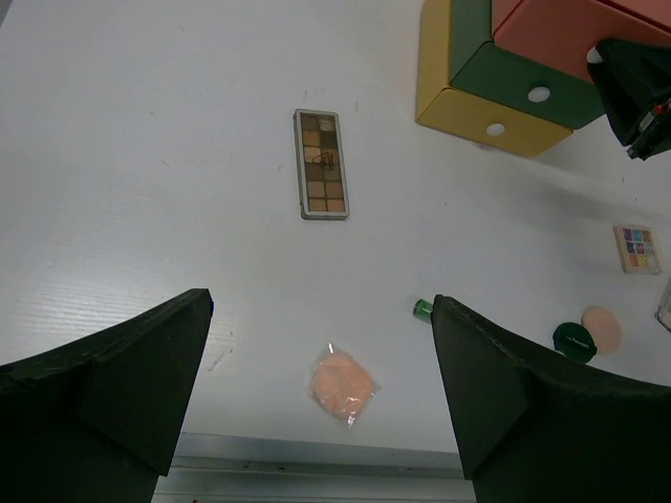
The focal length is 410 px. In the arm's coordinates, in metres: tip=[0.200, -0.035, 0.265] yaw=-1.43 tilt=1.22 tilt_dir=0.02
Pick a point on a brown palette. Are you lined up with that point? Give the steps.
Brown palette: at (322, 188)
Going straight down, the gripper lands at: (239, 353)
Offset right in the picture ~ 0.074 m
Offset up in the picture ~ 0.178 m
Picture right, in the arm's axes = (cos(yaw), sin(yaw)) = (cos(-1.43), sin(-1.43)) = (0.140, -0.990)
Picture up, in the arm's axes = (-sin(yaw), cos(yaw)) = (0.990, 0.140)
Move = offset right * picture right + offset up * picture up = 0.074 * (0.140, -0.990) + 0.178 * (0.990, 0.140) = (0.187, -0.048) m
New position = tip + move = (0.200, -0.035) + (0.187, -0.048) = (0.387, -0.083) m
Distance to move = sqrt(0.187**2 + (-0.048)**2) = 0.193 m
Lined up (within 0.02 m)? 0.193 >= 0.02, so no
